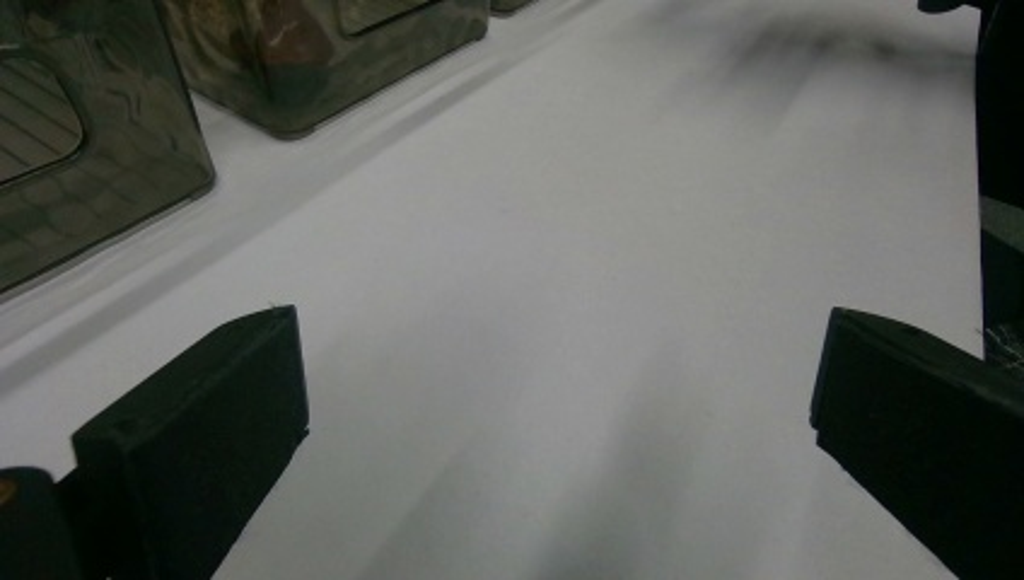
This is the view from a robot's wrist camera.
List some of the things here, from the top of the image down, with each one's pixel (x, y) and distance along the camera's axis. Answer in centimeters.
1. transparent plastic bin: [286, 66], 19.8 cm
2. transparent plastic bin: [100, 136], 15.3 cm

